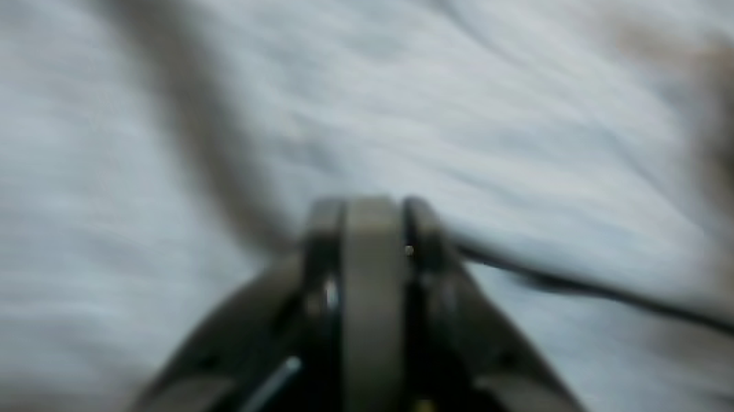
what depth is pixel [250, 338] at
[metres] Answer: 0.090 meters.
What's the distance to pixel [70, 41] from the camera position, in metres? Answer: 0.212 meters.
Tell me the distance between the camera and pixel [399, 252]. [metres] Answer: 0.105 meters.
Checking: how far is pixel [250, 338] from pixel [553, 242], in metres? Answer: 0.172 meters.
How far away does pixel [528, 241] sit from the point where this was shot, in metres? Answer: 0.241 meters.
Let me know the depth of pixel [83, 403]. [metres] Answer: 0.185 meters.
Depth of pixel [553, 242] from the viewer, in metres? Answer: 0.244 meters.
Does the gap between the lens and pixel [386, 122] exceed 0.6 meters? Answer: No.
